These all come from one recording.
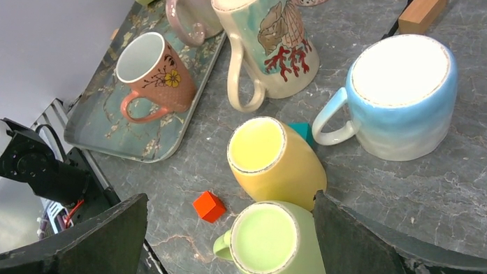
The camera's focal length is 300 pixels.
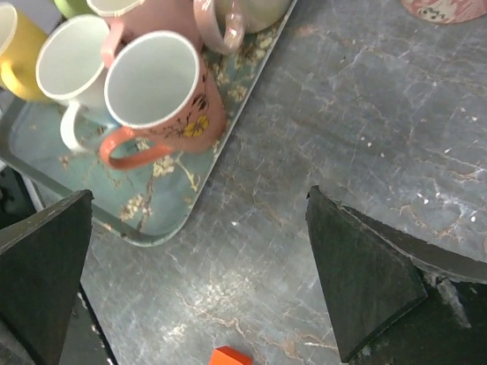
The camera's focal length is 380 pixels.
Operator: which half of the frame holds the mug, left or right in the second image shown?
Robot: left
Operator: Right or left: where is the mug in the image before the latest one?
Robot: right
